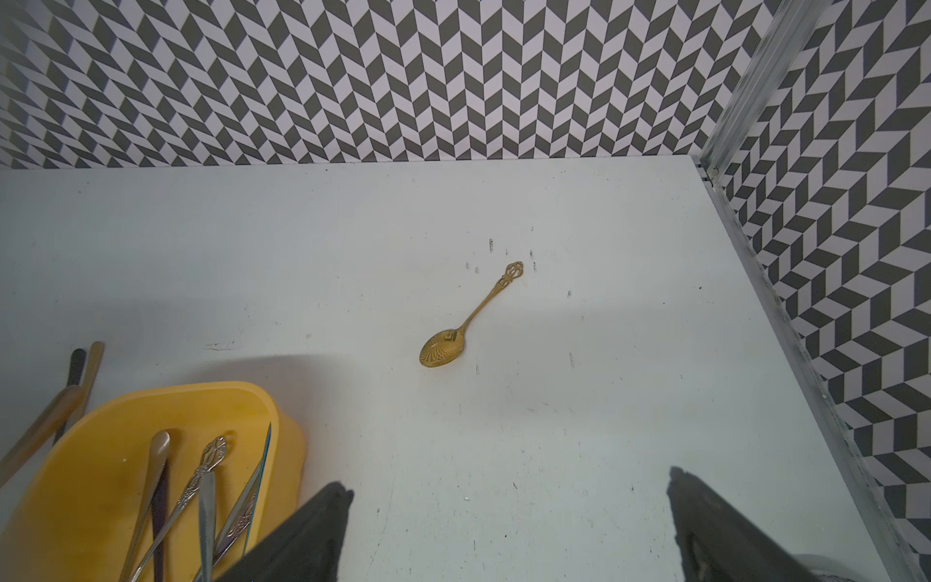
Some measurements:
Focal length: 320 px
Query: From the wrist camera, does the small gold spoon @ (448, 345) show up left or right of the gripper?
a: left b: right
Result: a: left
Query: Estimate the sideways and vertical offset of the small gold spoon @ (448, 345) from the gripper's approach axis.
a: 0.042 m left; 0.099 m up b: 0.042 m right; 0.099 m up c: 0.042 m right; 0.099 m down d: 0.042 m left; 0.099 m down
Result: d: 0.042 m left; 0.099 m down
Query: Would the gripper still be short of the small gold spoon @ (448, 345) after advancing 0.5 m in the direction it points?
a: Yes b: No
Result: b: No
